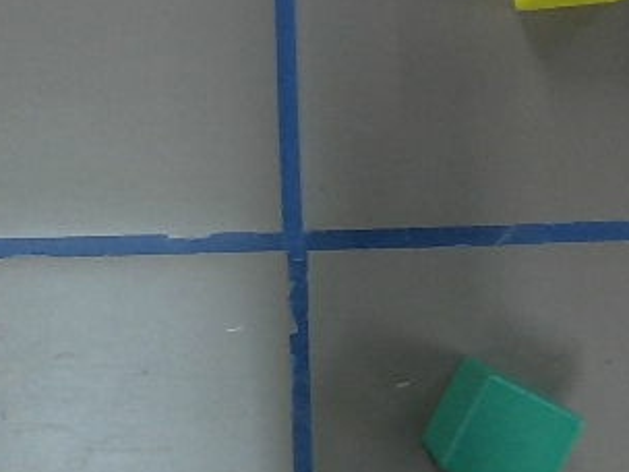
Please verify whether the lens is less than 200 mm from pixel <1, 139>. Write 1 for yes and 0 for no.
0
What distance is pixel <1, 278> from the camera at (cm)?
It's roughly 46.8 cm from the lens.
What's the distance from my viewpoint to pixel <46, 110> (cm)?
Its depth is about 46.5 cm.
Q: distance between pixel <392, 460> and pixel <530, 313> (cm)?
It comes to 10.1 cm.
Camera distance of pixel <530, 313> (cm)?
Around 49.0 cm.
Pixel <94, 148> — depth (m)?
Depth: 0.468 m.
